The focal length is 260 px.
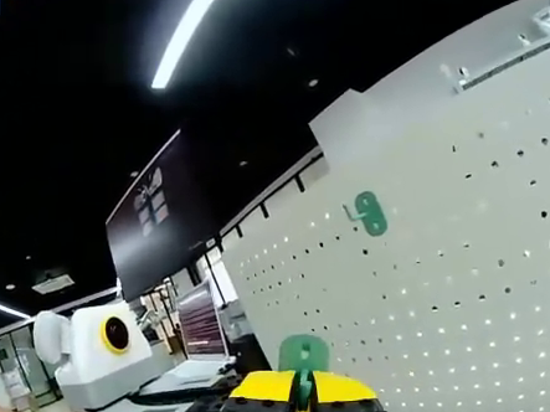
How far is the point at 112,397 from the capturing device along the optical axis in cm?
10.4

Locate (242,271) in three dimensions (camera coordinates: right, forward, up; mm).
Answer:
(-56, 439, -110)

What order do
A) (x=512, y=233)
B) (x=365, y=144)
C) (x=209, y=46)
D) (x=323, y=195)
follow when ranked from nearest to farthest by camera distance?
(x=512, y=233) → (x=323, y=195) → (x=209, y=46) → (x=365, y=144)

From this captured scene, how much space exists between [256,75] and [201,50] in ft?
2.115

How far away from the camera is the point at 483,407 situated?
0.486 feet

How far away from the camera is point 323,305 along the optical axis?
312 millimetres

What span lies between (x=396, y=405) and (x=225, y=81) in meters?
2.691

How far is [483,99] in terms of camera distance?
0.495ft

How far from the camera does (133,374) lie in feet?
0.432

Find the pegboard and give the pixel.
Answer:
[533, 242]

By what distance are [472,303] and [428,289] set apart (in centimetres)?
4.6

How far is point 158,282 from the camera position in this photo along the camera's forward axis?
76.0 cm

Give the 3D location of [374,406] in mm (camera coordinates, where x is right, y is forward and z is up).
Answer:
(32, 64, -66)

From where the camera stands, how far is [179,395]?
0.412 ft

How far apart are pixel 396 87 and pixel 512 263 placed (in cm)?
283.5

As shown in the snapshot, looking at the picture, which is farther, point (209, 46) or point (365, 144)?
point (365, 144)

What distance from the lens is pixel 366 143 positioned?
2.680m

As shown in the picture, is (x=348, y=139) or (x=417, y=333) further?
(x=348, y=139)
